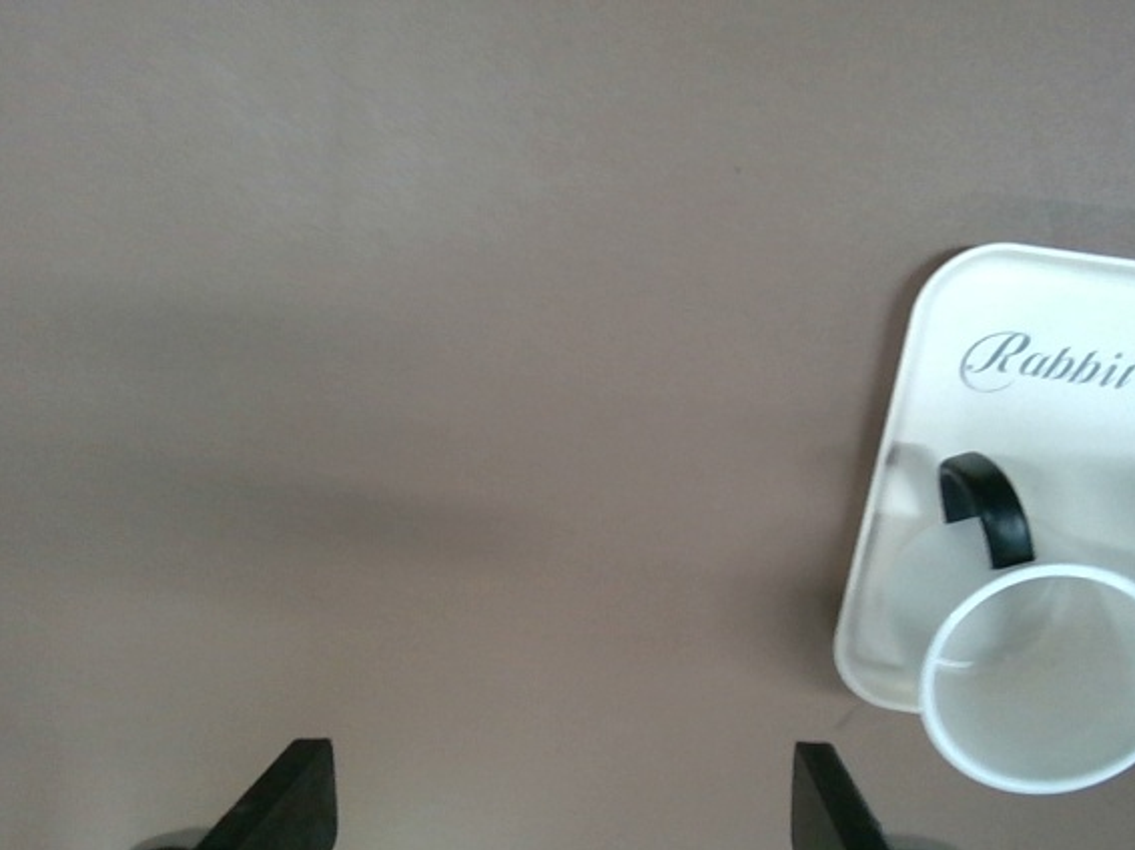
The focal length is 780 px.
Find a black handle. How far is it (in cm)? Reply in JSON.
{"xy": [977, 490], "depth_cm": 29.4}
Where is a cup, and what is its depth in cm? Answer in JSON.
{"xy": [1049, 656], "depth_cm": 35.9}
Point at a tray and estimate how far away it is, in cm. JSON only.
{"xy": [1093, 371], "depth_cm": 33.8}
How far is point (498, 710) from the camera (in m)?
0.416
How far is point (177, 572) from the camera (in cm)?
41.3
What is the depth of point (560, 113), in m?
0.334
